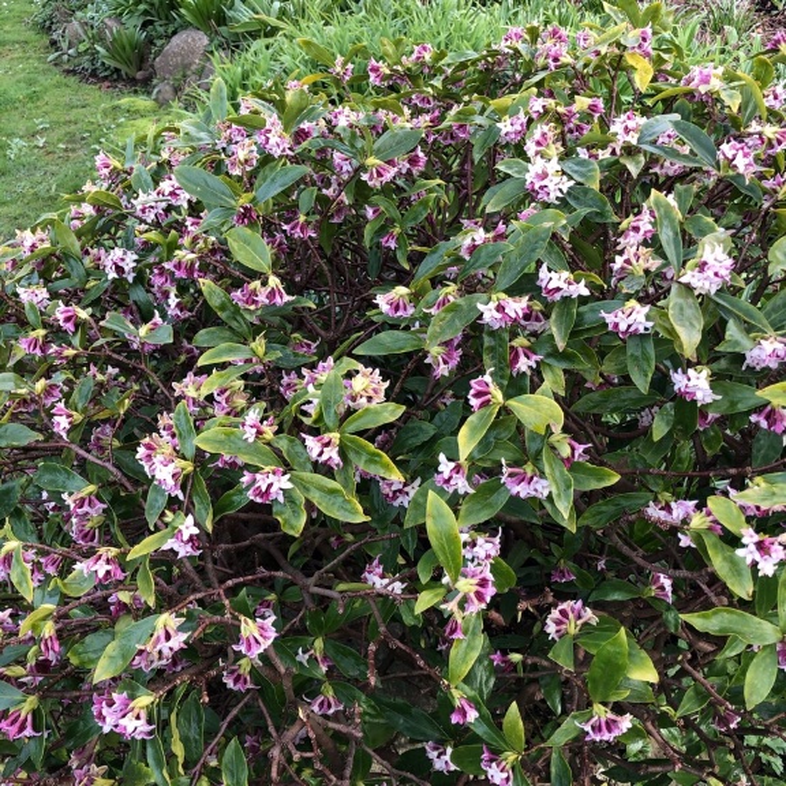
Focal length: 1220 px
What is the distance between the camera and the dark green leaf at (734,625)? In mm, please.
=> Approximately 966 mm.
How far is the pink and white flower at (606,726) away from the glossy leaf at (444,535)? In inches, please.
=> Approximately 8.3 in.
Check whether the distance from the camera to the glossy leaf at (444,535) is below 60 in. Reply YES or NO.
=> YES.
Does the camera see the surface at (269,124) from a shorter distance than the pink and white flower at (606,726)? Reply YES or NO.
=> NO.
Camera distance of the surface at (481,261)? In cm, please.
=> Approximately 105.4 cm.
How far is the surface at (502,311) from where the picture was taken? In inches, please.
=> Approximately 39.9 in.
